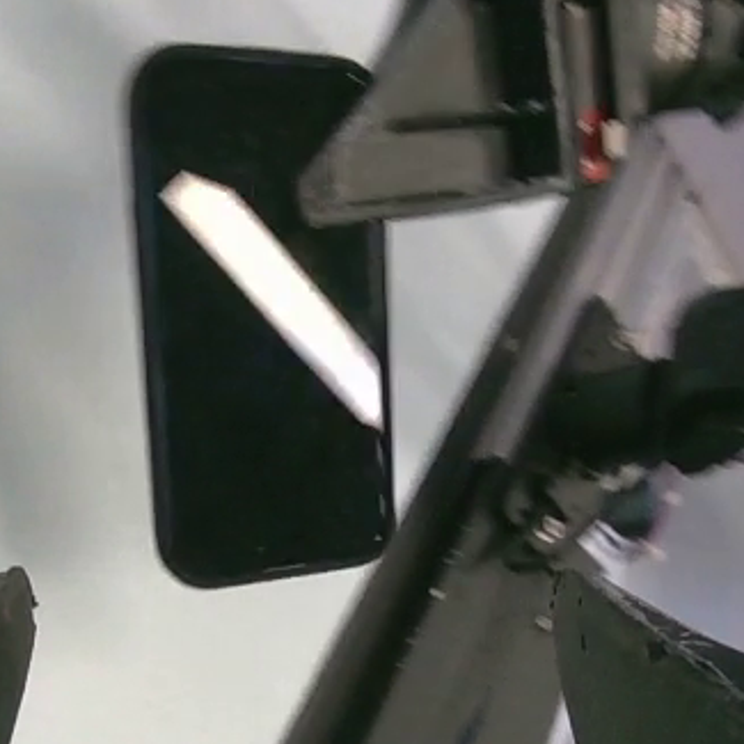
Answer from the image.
Which direction and how far sideways to align the fingertips with the phone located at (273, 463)?
Answer:
0.005 meters to the left
how much further does the gripper need to advance to be level with the phone
[1] 0.789 meters [2] 0.184 meters [3] 0.381 meters [4] 0.089 meters
Answer:
[4] 0.089 meters
